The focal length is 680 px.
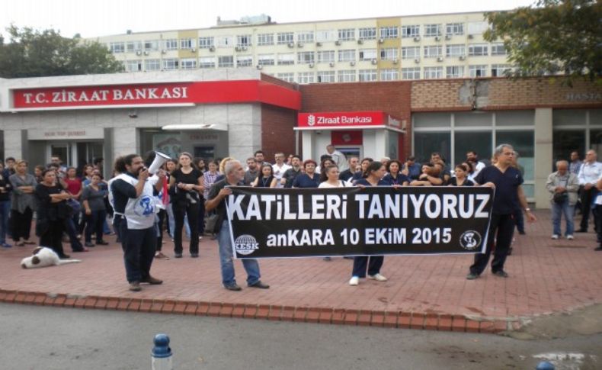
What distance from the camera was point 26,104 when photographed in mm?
22406

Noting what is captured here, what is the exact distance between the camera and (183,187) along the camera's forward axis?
458 inches

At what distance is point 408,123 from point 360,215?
557 inches

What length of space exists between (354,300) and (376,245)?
1.37 m

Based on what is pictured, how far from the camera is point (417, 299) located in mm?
8133

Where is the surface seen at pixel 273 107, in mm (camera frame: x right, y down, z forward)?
(-872, -2480, 21844)

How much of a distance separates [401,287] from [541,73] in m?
13.6

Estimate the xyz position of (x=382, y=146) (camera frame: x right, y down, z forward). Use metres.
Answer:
(2.39, -1.13, 19.78)

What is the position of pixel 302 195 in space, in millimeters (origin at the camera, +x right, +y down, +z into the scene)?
(16, 145, 9227)

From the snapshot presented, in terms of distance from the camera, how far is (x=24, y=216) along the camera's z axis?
14.4 metres

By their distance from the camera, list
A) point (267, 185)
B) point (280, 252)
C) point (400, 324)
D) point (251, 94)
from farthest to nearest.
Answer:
1. point (251, 94)
2. point (267, 185)
3. point (280, 252)
4. point (400, 324)

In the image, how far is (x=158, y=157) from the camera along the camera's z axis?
30.1 feet

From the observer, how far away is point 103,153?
22.0 meters

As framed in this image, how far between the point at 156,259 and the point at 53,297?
3.29 metres

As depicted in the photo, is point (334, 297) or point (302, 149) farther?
point (302, 149)

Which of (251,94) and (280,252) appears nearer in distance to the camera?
(280,252)

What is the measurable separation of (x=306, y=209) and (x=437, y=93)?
14540mm

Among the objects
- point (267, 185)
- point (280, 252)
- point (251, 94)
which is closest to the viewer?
point (280, 252)

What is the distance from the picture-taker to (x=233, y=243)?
8852 mm

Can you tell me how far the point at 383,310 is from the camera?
753cm

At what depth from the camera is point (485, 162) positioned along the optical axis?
14.3 metres

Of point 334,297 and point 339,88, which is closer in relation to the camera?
point 334,297

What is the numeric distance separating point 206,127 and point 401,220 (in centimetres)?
1151
